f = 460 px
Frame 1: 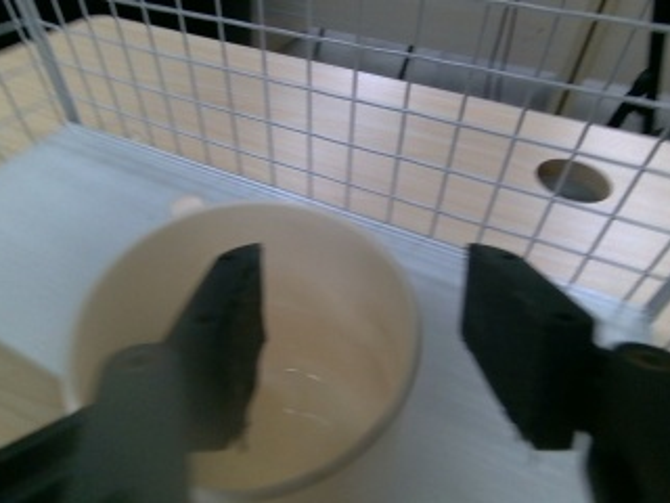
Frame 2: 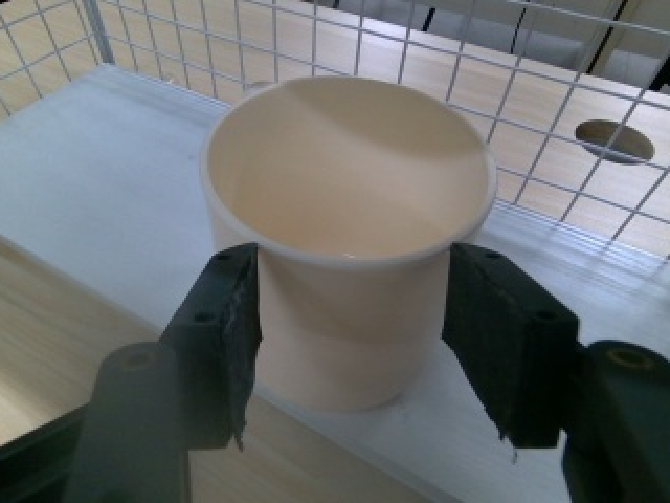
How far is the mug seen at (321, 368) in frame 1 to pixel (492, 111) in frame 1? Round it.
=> 30 cm.
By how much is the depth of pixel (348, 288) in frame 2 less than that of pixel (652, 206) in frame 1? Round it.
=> 20 cm.
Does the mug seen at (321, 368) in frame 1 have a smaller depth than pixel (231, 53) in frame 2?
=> Yes.
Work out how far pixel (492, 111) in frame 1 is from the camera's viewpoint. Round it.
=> 39 cm.
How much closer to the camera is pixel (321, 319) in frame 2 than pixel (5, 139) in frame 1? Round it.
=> 24 cm.
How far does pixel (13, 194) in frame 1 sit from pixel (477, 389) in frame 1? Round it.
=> 30 cm.
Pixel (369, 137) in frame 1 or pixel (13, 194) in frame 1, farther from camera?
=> Pixel (369, 137) in frame 1.
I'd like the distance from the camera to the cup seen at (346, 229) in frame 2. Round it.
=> 21 cm.
